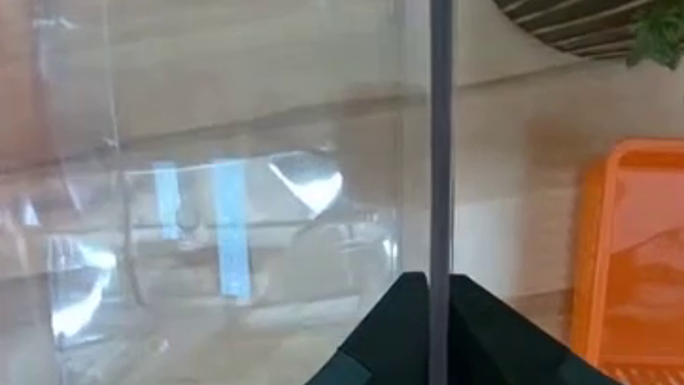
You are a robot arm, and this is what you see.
Operator: what depth is the point at column 575, row 83 at
[inches]
Robot: 10.3
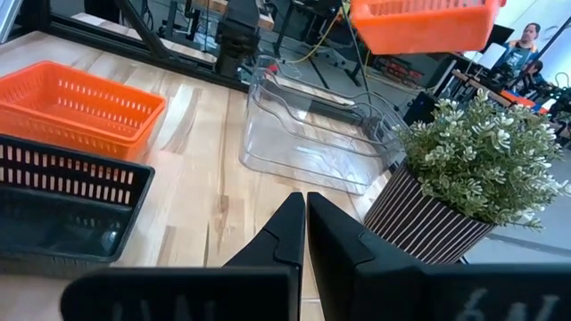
Operator: what depth is the point at column 32, row 18 at
[inches]
Robot: 19.9
